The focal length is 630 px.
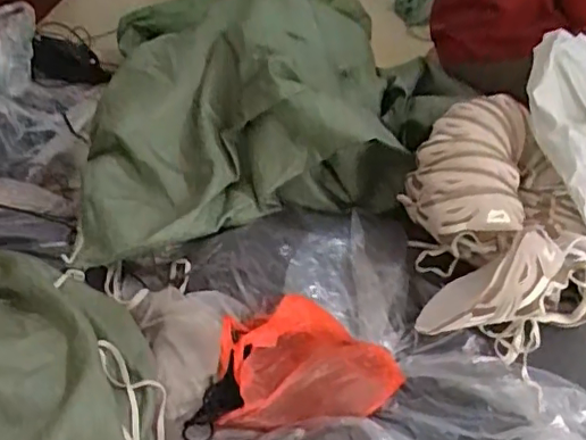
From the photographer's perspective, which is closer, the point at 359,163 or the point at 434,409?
the point at 434,409

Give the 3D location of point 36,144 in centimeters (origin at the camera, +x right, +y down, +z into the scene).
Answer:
(-59.1, -17.3, 144.6)

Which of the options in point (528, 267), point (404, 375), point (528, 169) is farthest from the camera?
point (528, 169)

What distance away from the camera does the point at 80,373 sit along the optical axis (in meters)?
0.785

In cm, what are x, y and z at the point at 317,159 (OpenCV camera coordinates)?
(4.6, -11.3, 119.8)

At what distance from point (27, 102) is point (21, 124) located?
100 millimetres

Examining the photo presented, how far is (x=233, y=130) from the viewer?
1214 mm

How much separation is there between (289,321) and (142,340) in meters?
0.220

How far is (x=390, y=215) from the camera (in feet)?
4.372

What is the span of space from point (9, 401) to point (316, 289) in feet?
1.591

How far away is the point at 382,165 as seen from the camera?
1314 millimetres

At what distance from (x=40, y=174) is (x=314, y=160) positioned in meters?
0.656

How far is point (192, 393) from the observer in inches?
33.63

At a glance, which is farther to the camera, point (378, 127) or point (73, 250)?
point (378, 127)

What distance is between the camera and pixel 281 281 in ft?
3.336

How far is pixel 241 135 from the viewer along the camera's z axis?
3.985ft

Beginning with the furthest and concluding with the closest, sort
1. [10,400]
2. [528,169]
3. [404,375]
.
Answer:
[528,169] → [404,375] → [10,400]

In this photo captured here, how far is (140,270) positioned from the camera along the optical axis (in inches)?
44.81

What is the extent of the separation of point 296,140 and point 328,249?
1.062 feet

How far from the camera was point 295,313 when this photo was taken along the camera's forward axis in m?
0.972

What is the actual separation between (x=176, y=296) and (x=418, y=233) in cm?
60.7

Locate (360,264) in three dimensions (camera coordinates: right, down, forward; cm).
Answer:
(11.6, 7.7, 109.4)

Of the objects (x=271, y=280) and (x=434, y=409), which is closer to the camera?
(x=434, y=409)
